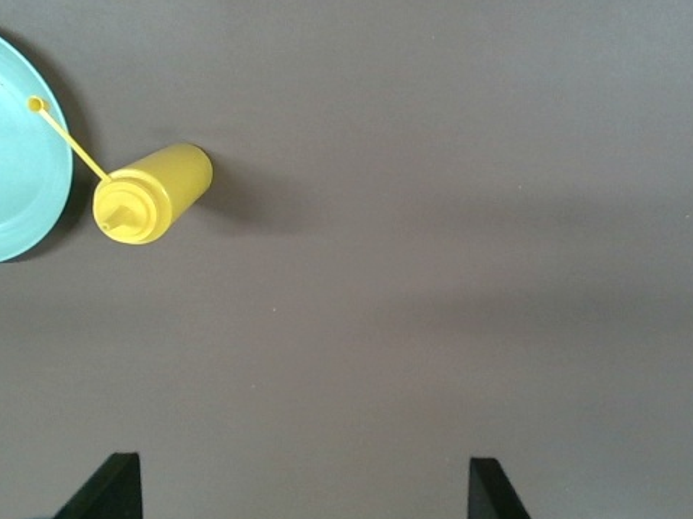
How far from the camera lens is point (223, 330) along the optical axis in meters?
0.519

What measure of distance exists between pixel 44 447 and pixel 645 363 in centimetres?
60.2

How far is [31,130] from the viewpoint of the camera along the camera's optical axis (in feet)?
1.489

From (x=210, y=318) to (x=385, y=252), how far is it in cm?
17.2

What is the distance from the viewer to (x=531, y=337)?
0.528 metres

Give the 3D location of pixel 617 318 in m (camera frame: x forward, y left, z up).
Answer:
(0.524, -0.255, -0.056)

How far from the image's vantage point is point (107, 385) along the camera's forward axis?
535 mm

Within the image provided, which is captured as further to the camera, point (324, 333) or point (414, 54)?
point (324, 333)

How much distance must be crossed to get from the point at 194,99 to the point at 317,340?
0.781 ft

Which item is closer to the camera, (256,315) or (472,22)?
(472,22)

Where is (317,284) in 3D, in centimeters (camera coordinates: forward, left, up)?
(50.6, 2.6, -2.2)

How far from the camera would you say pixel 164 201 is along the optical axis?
34.4 centimetres

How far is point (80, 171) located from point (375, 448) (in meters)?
0.380

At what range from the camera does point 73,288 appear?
503 millimetres

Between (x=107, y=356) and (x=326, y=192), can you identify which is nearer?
(x=326, y=192)

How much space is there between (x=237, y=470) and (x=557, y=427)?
0.328 m

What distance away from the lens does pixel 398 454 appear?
56.7cm

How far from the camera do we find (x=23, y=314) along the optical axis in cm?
51.1

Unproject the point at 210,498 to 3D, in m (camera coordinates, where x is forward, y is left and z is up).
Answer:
(0.580, 0.142, -0.250)

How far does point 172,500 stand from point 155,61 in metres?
0.433

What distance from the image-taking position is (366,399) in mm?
545

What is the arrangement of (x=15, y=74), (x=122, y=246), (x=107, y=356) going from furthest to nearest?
(x=107, y=356), (x=122, y=246), (x=15, y=74)

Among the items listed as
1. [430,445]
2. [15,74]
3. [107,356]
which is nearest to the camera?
[15,74]
